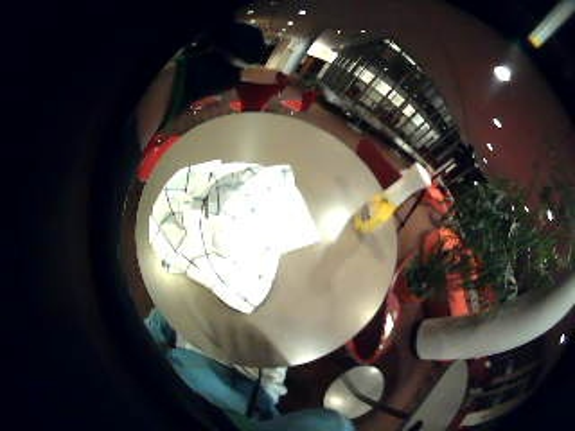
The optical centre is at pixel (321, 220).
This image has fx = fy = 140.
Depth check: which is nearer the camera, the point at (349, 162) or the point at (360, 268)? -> the point at (360, 268)
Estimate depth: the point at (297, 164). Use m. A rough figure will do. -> 0.47 metres
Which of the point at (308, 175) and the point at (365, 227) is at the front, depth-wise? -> the point at (365, 227)
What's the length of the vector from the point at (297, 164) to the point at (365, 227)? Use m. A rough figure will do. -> 0.33 metres
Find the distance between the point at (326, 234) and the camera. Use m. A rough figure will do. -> 0.39 metres
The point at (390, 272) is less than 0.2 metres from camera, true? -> no
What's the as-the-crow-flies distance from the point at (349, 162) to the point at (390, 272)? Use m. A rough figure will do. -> 0.51 metres
